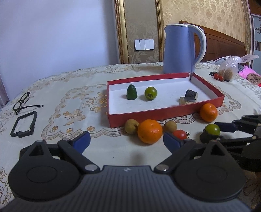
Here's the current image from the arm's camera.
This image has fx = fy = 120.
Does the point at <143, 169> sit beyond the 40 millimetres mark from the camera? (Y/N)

Y

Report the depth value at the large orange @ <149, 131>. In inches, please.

Approx. 7.5 inches

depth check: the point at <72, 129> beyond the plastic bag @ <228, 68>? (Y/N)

N

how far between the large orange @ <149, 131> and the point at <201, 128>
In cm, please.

Approx. 12.2 centimetres

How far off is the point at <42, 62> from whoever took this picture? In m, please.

Approx. 0.821 metres

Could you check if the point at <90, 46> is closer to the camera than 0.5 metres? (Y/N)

N

